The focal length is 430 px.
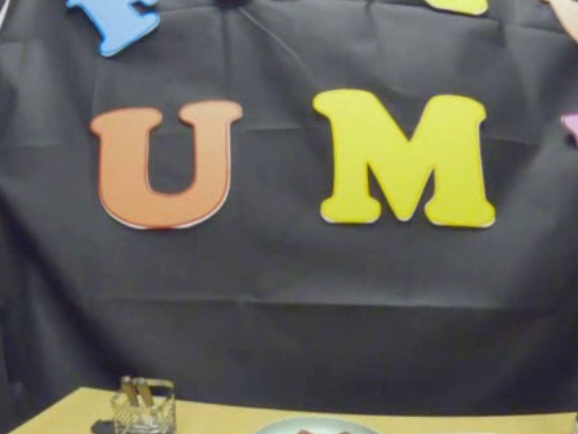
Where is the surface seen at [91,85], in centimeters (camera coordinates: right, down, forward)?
(-43.3, -38.6, 89.8)

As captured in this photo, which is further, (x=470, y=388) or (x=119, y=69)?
(x=119, y=69)

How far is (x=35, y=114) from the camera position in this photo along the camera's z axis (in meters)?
0.82

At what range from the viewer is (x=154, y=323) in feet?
2.62

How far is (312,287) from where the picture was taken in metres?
0.81

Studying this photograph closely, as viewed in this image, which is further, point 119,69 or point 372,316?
point 119,69

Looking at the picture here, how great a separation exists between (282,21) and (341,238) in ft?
1.93

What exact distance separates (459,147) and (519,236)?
23.9 centimetres

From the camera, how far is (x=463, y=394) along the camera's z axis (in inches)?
30.37

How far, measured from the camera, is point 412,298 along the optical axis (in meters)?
0.81

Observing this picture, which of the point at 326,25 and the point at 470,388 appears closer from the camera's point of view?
the point at 470,388

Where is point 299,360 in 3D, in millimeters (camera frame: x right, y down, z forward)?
(28, 316, 790)

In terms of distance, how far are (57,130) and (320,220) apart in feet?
2.00

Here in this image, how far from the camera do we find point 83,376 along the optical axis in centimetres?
77.9

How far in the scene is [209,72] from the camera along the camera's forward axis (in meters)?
0.90

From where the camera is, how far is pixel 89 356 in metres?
0.79

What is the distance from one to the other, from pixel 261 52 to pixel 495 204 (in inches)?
24.05

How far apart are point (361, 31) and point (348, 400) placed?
3.004 ft

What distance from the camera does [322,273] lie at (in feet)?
2.69

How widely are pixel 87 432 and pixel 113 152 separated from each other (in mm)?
645

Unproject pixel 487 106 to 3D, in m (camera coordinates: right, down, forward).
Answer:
(0.456, -0.308, 0.854)
